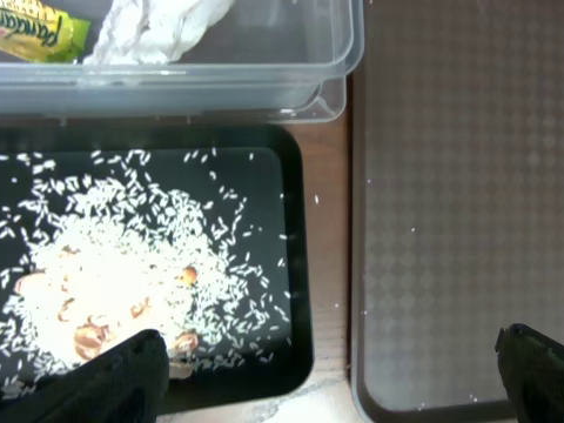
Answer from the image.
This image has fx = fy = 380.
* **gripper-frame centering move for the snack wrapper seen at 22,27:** left by 20 cm, up by 7 cm
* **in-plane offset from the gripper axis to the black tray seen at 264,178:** left by 5 cm, down by 3 cm
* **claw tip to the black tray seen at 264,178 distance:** 21 cm
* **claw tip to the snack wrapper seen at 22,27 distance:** 29 cm
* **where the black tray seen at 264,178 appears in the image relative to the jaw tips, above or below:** above
